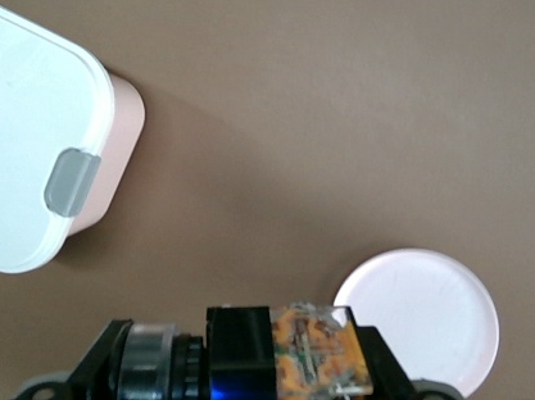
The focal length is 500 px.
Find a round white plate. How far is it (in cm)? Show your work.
Pixel: (430, 308)
Endpoints: (372, 258), (488, 371)
Apparent size = sqrt((488 - 372)^2 + (371 - 258)^2) = 162 px
Physical size ≈ 17.9 cm
Depth = focal length * physical size / apparent size = 500 * 17.9 / 162 = 55.2 cm
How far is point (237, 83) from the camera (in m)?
0.60
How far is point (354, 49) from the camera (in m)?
0.57
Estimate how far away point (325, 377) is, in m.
0.12
